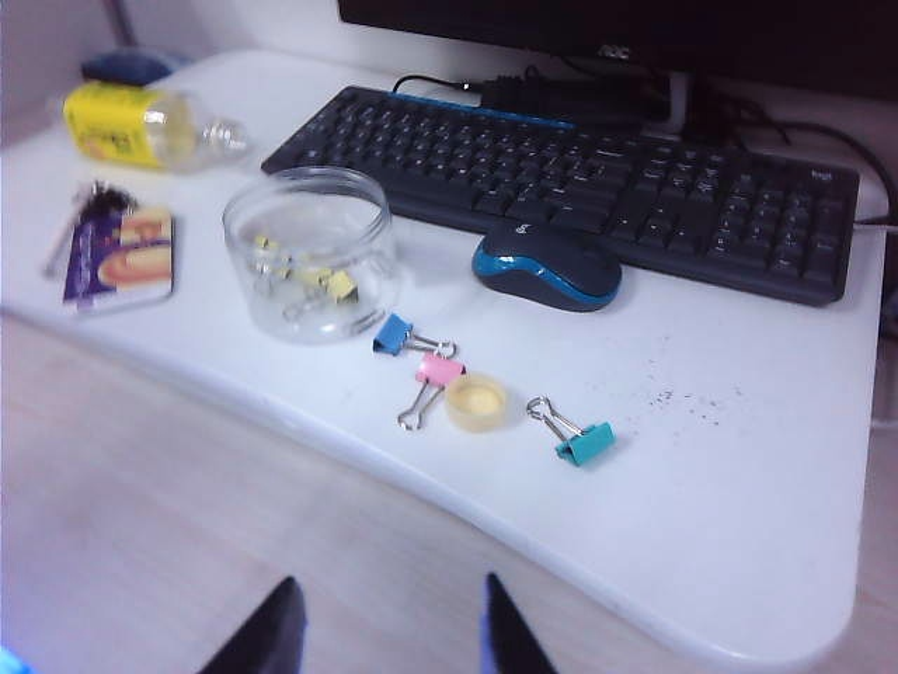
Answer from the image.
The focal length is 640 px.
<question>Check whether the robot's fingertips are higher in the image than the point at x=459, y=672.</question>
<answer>Yes.</answer>
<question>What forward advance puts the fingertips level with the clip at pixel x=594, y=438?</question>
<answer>Around 180 millimetres.</answer>
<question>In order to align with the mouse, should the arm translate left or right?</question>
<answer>Right.</answer>
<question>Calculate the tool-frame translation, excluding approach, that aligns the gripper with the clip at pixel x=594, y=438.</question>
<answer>73 millimetres to the right, 126 millimetres down.</answer>
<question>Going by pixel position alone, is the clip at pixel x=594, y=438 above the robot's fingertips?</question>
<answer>Yes.</answer>
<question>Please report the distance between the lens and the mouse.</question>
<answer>Around 393 millimetres.</answer>
